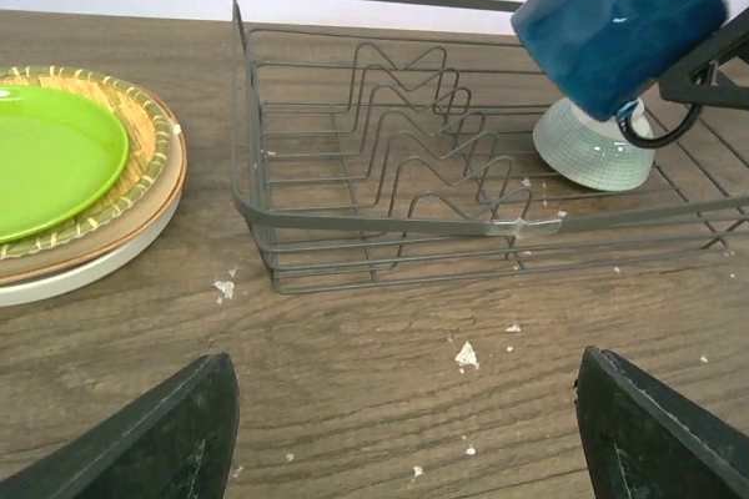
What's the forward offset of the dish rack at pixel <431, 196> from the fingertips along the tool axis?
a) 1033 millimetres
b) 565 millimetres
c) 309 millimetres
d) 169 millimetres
c) 309 millimetres
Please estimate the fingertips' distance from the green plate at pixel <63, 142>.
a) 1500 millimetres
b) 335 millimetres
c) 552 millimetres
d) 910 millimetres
b) 335 millimetres
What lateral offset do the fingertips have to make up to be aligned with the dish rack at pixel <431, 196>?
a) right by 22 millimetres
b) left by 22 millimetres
a) right by 22 millimetres
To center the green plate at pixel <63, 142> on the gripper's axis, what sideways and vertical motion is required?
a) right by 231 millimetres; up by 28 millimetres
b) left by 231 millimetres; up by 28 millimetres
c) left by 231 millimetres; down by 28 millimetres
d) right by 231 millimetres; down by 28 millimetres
c) left by 231 millimetres; down by 28 millimetres
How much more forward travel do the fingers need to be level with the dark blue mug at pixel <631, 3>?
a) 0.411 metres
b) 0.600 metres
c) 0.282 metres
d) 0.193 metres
d) 0.193 metres
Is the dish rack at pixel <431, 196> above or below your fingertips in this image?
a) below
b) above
b) above
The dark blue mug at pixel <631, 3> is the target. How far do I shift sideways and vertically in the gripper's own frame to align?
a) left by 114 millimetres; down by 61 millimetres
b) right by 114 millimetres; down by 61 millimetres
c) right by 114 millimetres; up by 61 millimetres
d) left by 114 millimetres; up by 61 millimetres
c) right by 114 millimetres; up by 61 millimetres
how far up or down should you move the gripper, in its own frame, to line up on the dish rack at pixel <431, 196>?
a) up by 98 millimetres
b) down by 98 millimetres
b) down by 98 millimetres
